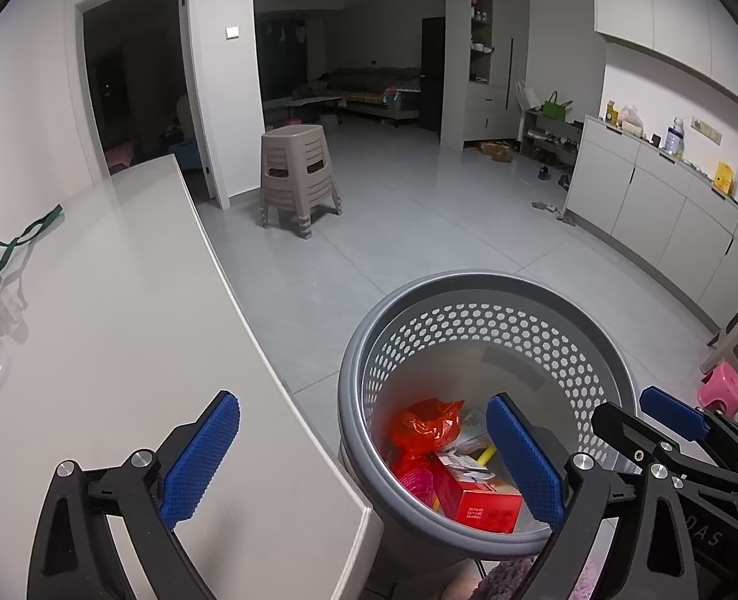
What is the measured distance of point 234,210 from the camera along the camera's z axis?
6.590 ft

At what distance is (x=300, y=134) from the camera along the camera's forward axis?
1375 millimetres

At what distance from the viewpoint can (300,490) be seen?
138 mm

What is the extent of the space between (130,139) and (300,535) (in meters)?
5.14

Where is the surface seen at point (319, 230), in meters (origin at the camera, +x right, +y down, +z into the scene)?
(-0.285, -0.403, 1.750)

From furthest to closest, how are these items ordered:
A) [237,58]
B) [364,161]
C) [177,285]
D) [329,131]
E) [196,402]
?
[329,131] > [364,161] > [237,58] > [177,285] > [196,402]

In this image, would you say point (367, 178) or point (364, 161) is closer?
point (367, 178)

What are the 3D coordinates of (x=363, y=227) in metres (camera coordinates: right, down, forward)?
(-0.029, -0.418, 1.770)

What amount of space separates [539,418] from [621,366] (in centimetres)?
13.9

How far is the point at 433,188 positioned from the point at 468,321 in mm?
2129

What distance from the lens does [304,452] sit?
0.507ft

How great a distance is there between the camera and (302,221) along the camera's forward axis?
5.369ft

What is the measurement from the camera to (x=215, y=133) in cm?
169.2

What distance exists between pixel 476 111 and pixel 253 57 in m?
2.36

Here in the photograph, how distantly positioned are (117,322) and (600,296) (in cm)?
186.2

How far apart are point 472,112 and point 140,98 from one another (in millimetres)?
4486

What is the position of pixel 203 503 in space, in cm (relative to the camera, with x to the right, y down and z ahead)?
(-9.0, 11.1, 12.6)

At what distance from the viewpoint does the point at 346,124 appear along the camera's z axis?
4.07m

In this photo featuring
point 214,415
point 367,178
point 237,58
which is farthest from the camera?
point 367,178

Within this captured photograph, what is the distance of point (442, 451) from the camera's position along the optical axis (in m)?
0.37

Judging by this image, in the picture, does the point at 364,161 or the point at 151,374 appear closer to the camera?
the point at 151,374

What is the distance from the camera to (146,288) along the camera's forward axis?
0.854ft

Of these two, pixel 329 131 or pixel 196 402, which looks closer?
pixel 196 402
